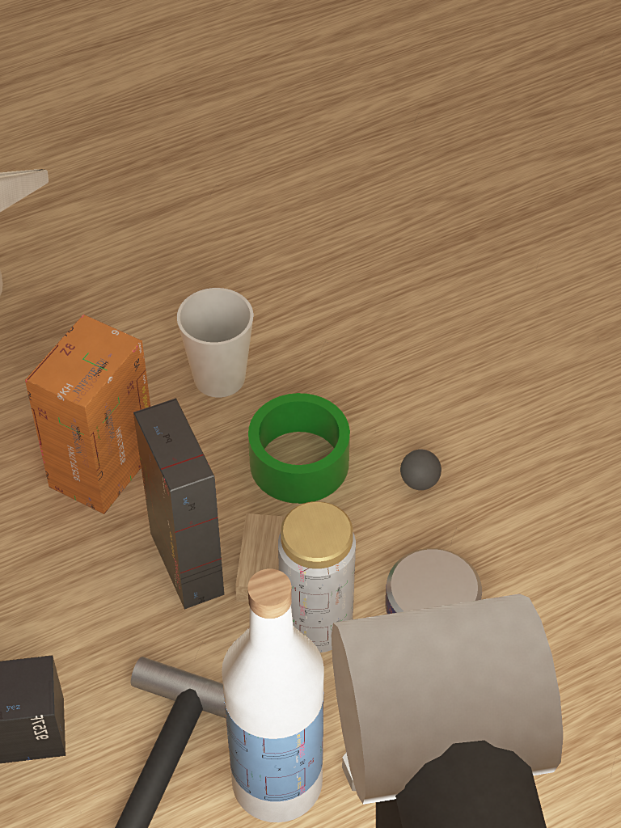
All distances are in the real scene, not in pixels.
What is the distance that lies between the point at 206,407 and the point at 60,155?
411 mm

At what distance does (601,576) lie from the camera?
1439 mm

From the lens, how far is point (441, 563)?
1.406 m

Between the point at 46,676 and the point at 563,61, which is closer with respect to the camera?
the point at 46,676

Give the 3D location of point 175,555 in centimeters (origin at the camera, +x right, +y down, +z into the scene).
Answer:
(-11.8, 12.3, 136.4)

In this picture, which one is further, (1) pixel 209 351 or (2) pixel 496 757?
(1) pixel 209 351

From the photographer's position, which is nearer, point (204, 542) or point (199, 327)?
point (204, 542)

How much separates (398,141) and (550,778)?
2.606ft

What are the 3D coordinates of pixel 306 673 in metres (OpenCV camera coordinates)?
(-0.003, 0.189, 1.143)

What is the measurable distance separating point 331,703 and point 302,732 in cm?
18.1

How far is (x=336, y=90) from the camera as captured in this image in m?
1.860

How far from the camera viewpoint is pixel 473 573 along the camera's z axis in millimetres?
1399

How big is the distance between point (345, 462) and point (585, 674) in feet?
0.976

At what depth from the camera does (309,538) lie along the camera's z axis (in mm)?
1283

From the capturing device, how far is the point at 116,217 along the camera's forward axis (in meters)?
1.728

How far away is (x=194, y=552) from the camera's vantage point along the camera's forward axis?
4.442ft

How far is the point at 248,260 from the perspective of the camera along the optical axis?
5.535 ft

